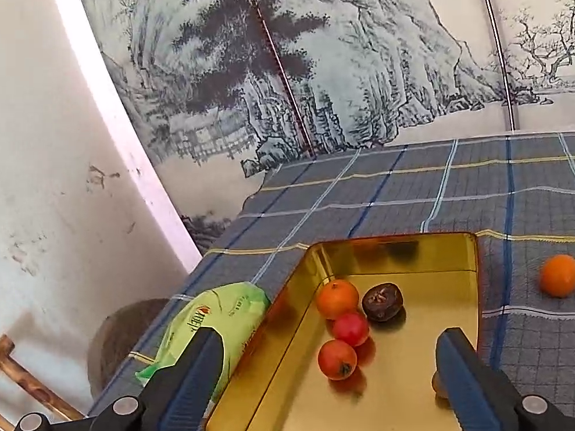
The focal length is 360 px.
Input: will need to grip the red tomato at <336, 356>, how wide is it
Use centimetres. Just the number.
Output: 3.3
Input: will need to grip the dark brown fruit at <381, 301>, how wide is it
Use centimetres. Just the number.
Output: 3.8
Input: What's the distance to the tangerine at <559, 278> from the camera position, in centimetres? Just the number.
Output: 25.9
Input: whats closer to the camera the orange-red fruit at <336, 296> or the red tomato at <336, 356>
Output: red tomato
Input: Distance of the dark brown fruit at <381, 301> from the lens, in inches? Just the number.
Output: 12.5
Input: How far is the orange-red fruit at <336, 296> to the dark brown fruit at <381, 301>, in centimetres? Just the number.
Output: 4.2
